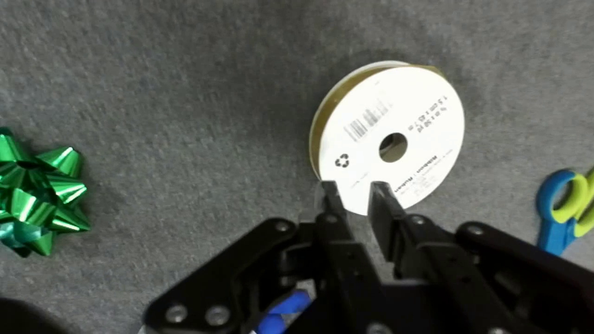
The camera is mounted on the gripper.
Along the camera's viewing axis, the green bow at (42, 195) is 188 mm out.
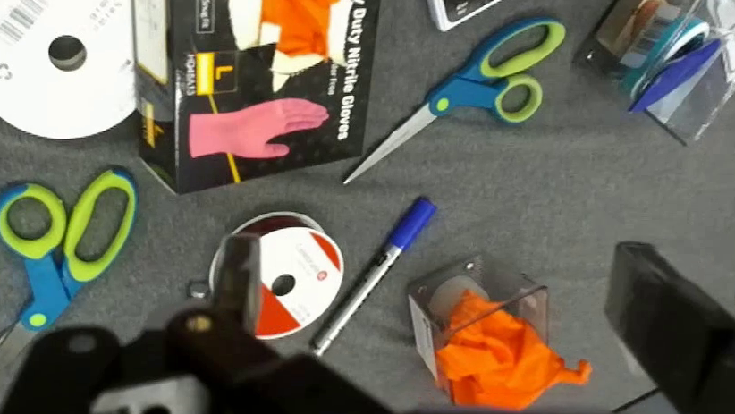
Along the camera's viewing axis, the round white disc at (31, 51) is 333 mm out.
